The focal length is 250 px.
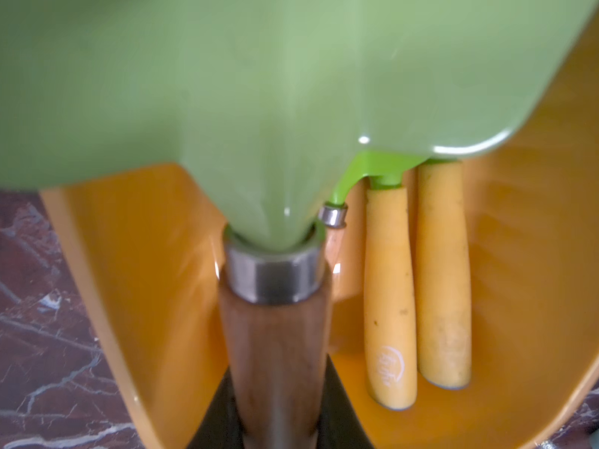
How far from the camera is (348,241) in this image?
0.137 metres

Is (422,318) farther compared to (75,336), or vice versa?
(75,336)

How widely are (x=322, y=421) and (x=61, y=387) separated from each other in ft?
0.660

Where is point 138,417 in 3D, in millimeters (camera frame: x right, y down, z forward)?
(-58, 65, 87)

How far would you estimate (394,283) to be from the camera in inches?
4.49

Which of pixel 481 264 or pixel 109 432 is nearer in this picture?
pixel 481 264

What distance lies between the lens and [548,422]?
0.104 meters

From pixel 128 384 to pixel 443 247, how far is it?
13.4 centimetres

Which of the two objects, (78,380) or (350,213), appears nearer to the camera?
(350,213)

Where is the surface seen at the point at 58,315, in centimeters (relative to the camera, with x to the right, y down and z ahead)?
(-14.3, 5.1, 13.9)

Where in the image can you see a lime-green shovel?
(273, 116)

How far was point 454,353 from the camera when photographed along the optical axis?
124mm

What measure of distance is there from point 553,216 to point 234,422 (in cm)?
12.9

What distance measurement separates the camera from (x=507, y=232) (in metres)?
0.118

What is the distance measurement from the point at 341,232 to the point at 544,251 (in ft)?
0.253

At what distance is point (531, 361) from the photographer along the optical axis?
112 mm

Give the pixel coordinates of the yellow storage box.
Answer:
(99, 311)

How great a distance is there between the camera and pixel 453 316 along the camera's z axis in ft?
0.399

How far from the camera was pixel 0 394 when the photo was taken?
15.7 cm
